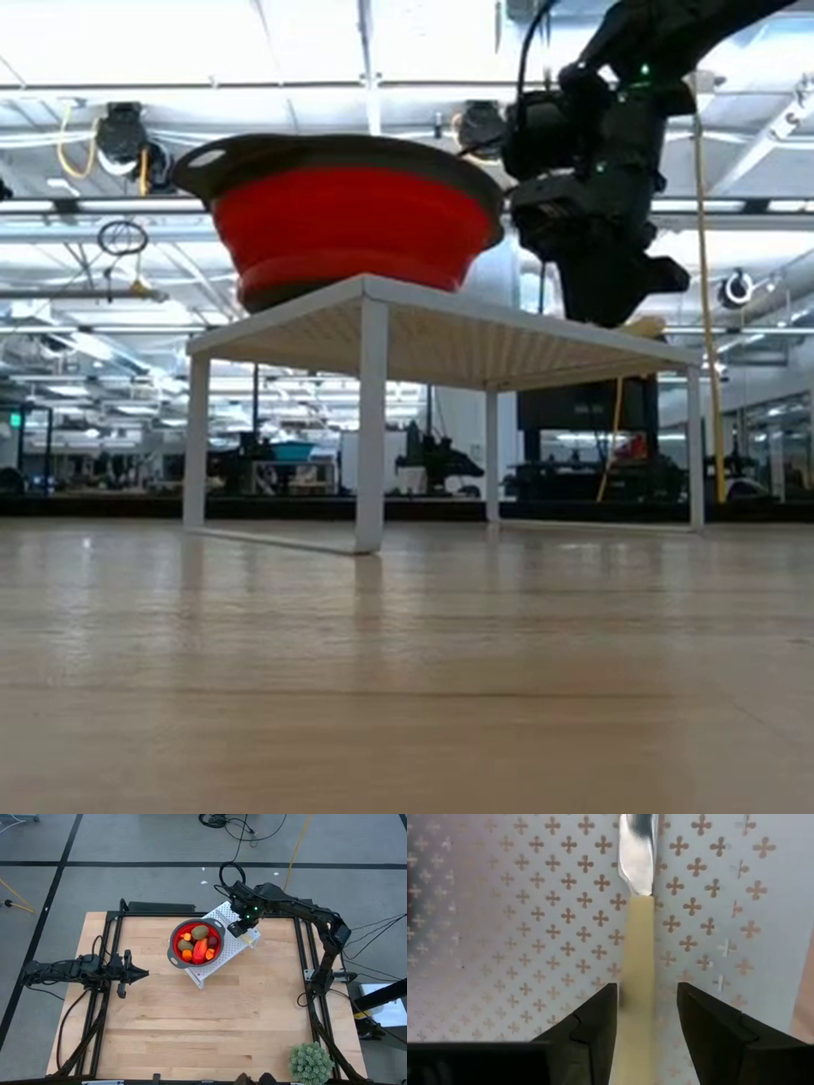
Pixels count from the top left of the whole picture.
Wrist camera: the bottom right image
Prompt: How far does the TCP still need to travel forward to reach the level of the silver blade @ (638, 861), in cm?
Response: 1.1 cm

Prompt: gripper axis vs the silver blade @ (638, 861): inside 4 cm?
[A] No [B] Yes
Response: [A] No

